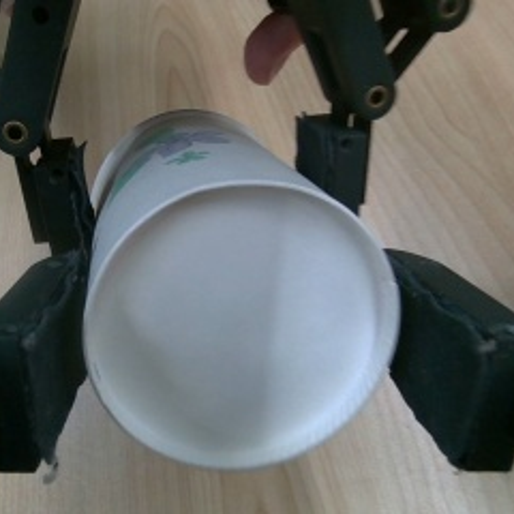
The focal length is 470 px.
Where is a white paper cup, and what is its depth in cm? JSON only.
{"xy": [243, 307], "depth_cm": 7.4}
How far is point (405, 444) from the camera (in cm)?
15.9
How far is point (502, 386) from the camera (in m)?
0.065
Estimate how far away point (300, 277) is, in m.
0.073
